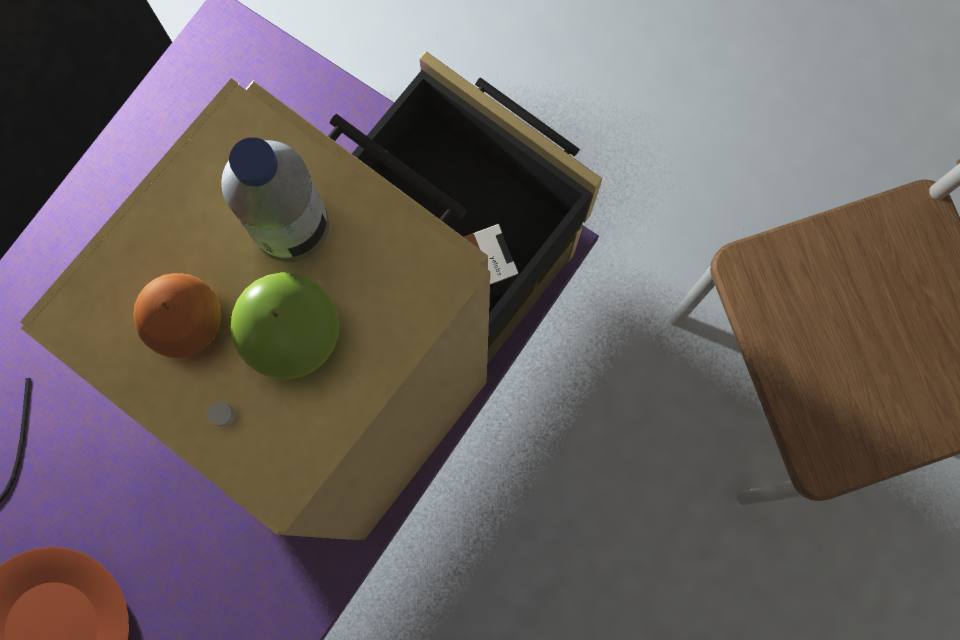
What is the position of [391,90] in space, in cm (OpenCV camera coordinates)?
(-18.7, -48.6, 240.3)

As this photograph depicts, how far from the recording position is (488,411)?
2.269 metres

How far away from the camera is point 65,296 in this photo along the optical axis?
2.921 ft

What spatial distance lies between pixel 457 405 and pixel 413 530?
924mm

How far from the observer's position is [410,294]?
891 millimetres

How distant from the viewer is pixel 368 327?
88.5 cm

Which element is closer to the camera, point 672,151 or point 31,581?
point 31,581

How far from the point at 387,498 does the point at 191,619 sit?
0.310m

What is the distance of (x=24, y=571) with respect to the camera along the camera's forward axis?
4.695ft

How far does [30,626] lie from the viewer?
1426 mm

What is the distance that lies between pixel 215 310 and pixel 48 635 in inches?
30.79

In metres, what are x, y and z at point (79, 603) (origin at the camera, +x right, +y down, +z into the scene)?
(-0.505, 0.358, 1.432)

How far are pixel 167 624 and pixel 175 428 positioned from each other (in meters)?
0.656

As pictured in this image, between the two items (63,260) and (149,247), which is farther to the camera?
(63,260)

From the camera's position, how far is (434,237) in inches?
35.42

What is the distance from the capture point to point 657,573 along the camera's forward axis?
2.206 meters
